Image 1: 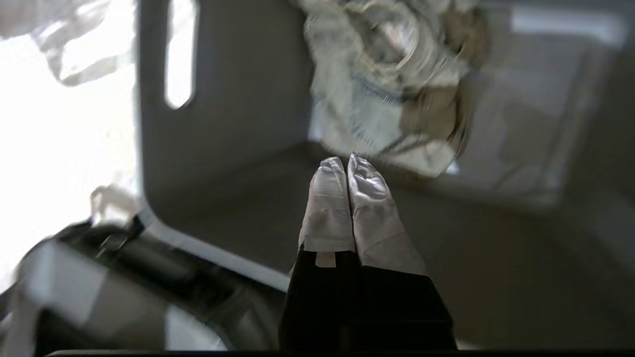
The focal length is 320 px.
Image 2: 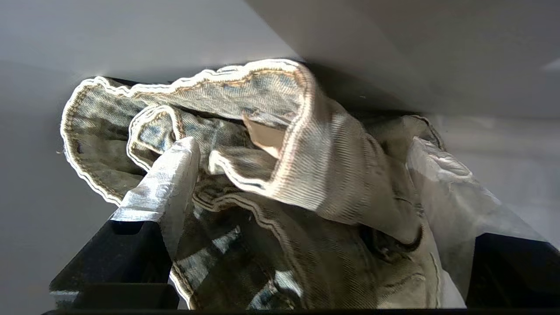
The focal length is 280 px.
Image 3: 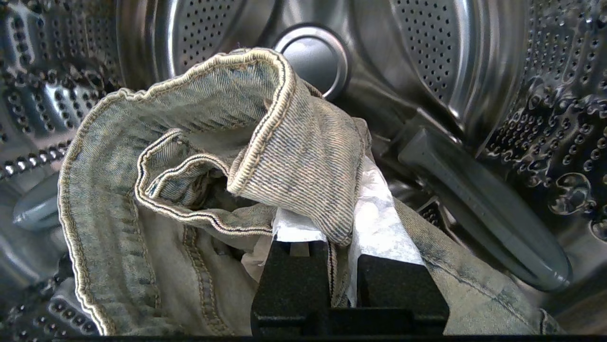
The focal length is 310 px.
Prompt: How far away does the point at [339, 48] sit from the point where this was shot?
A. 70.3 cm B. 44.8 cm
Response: B. 44.8 cm

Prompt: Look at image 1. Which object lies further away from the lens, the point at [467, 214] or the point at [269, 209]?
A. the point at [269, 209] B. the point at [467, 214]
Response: B. the point at [467, 214]

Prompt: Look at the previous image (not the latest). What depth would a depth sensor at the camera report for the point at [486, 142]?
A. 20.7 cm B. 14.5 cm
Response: A. 20.7 cm

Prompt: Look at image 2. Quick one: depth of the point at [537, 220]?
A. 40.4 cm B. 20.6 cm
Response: B. 20.6 cm

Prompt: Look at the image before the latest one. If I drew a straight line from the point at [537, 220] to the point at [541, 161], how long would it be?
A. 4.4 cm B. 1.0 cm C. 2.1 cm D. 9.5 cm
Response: A. 4.4 cm

